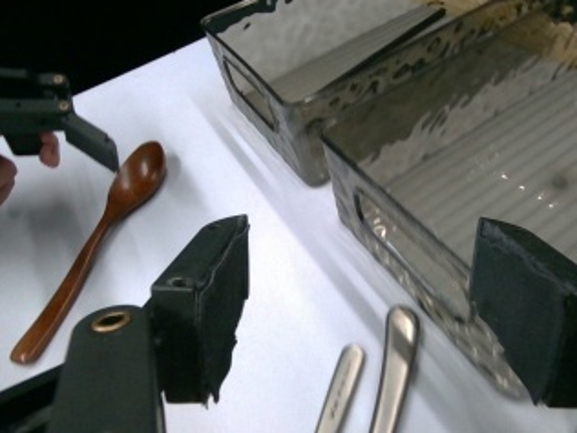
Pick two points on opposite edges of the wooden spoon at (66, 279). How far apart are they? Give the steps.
Actual span ~ 17.8 cm
Edge pixels: (11, 358), (161, 146)
Span in pixels = sqrt((161 - 11)**2 + (358 - 146)**2) = 260 px
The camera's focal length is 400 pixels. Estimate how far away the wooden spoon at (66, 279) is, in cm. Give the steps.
Distance from the camera = focal length * actual span / span in pixels = 400 * 17.8 / 260 = 27.4 cm
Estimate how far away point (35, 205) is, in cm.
33.8
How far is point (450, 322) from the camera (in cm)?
19.4
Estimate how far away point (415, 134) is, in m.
0.276
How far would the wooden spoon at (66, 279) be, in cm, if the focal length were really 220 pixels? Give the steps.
Distance from the camera = focal length * actual span / span in pixels = 220 * 17.8 / 260 = 15.1 cm
